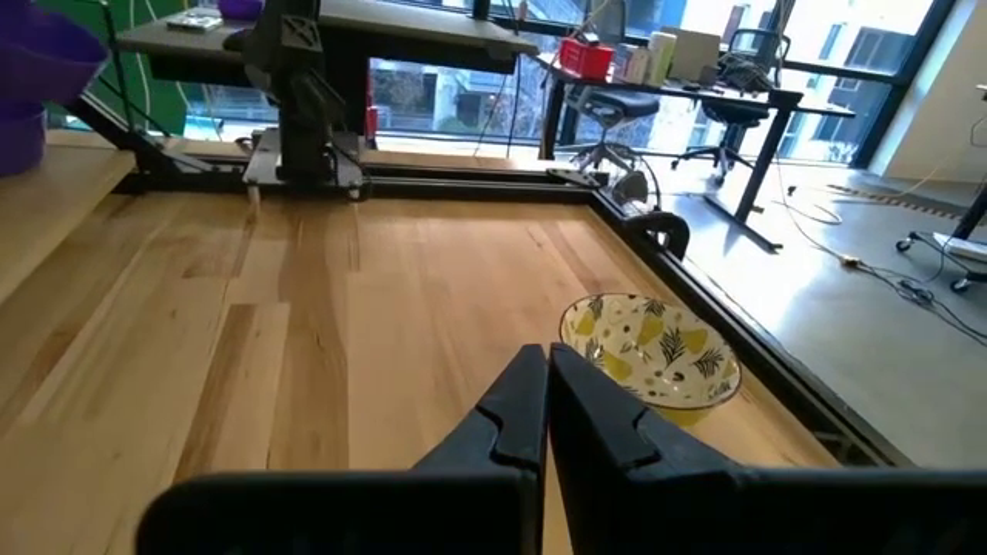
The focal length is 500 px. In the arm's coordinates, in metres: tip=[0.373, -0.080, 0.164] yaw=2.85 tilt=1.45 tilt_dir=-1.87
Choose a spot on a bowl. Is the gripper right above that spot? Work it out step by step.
Bowl: pixel (636, 333)
Spot straight below the gripper: below the image
Gap right in the image: about 0.109 m
Gap up in the image: about 0.235 m
Image right, in the arm's axes = (cos(yaw), sin(yaw)) = (cos(2.85), sin(2.85)) = (-0.958, 0.287)
Image up, in the arm's axes = (-sin(yaw), cos(yaw)) = (-0.287, -0.958)
Move = gap right * image right + gap up * image up = 0.109 * (-0.958, 0.287) + 0.235 * (-0.287, -0.958) = (-0.172, -0.194) m
Goal = tip + move = (0.373, -0.080) + (-0.172, -0.194) = (0.201, -0.274) m
Length of the move = sqrt((-0.172)^2 + (-0.194)^2) = 0.259 m
Lined up (within 0.02 m)? 0.259 >= 0.02, so no
